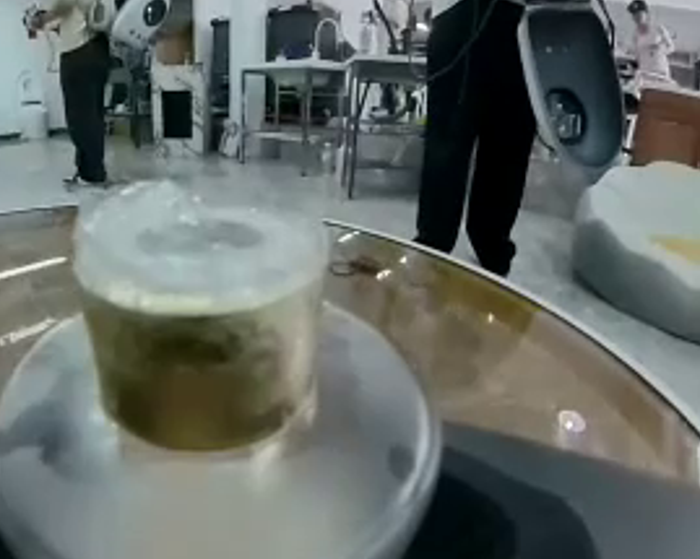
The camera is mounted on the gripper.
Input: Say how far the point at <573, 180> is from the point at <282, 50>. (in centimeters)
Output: 244.3
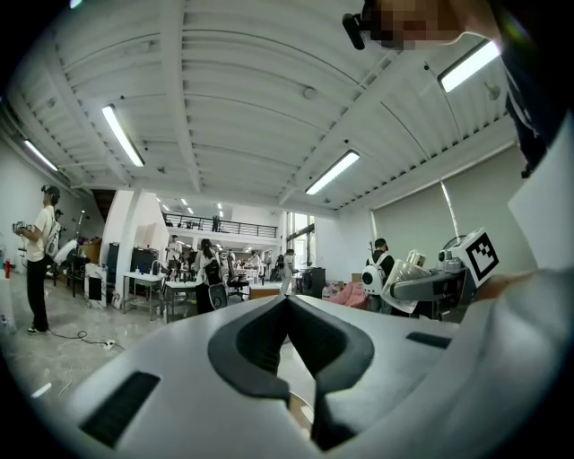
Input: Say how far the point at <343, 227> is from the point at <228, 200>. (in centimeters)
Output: 331.1
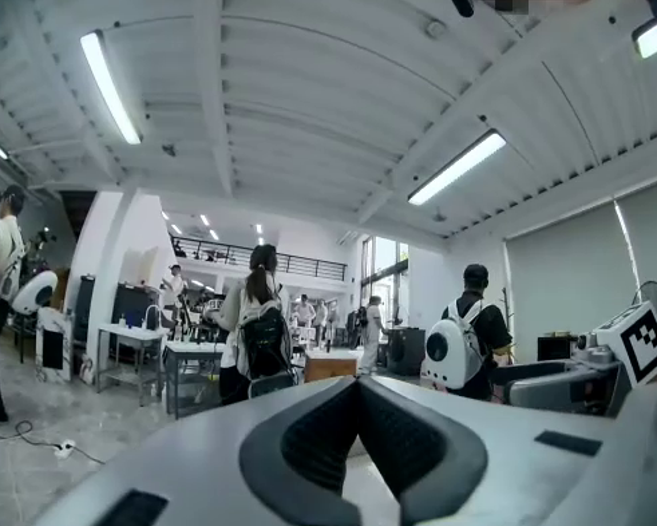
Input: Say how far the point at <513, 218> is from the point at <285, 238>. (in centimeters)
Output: 487.9
